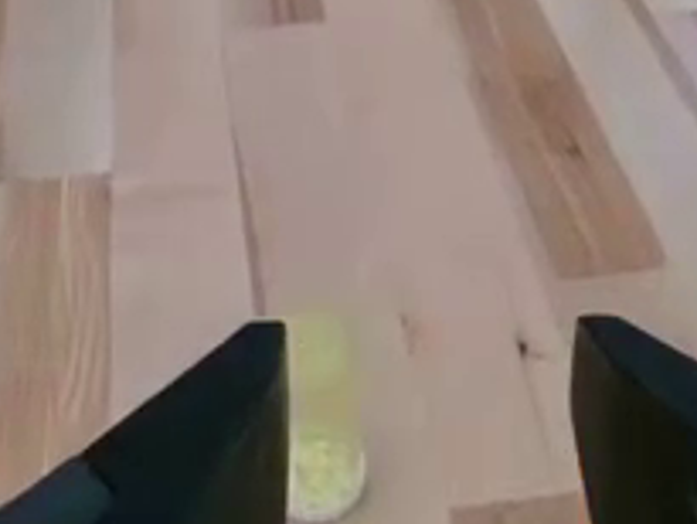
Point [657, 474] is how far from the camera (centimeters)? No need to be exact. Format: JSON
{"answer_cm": 9}
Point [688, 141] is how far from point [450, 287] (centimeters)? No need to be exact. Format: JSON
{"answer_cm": 11}
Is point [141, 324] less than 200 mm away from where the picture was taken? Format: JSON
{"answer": false}
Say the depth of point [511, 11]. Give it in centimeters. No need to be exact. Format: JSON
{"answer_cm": 45}
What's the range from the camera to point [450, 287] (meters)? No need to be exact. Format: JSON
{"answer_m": 0.35}
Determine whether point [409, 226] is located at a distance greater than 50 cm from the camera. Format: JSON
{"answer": false}
